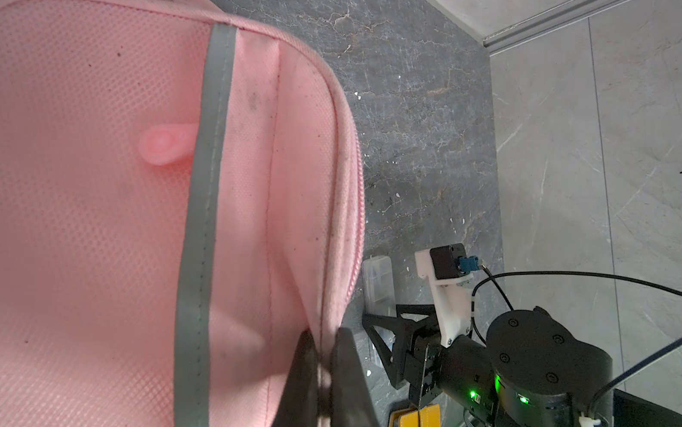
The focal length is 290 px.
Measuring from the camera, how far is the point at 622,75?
1.920ft

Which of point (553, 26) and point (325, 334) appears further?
point (553, 26)

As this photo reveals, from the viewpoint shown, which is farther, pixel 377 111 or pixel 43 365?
pixel 377 111

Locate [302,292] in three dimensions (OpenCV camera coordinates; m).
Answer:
(-0.012, 0.022, 0.090)

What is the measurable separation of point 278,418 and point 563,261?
2.636 feet

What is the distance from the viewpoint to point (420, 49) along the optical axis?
48.8 cm

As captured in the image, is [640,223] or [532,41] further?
[532,41]

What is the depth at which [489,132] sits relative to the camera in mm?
681

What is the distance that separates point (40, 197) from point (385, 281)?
0.373m

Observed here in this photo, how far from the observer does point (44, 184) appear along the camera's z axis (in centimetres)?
9.5

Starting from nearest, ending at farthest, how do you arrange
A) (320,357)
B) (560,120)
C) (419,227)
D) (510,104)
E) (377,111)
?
(320,357) → (377,111) → (419,227) → (560,120) → (510,104)

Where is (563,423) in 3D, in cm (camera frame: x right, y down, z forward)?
(15.4, 13.6, 22.4)

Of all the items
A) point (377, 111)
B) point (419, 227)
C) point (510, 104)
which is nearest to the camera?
point (377, 111)

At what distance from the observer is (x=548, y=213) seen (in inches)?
27.39

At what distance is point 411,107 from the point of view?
467 mm

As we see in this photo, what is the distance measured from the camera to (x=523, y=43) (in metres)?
0.700

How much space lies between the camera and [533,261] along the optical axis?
0.726 m

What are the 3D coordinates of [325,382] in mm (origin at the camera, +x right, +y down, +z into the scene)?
(-5, 41, 81)

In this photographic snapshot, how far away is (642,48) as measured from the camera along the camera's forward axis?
562mm

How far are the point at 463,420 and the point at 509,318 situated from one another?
403mm

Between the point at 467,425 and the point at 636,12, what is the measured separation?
78.6cm

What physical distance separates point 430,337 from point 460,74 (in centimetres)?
50.7

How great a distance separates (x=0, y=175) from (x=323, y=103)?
0.372 ft
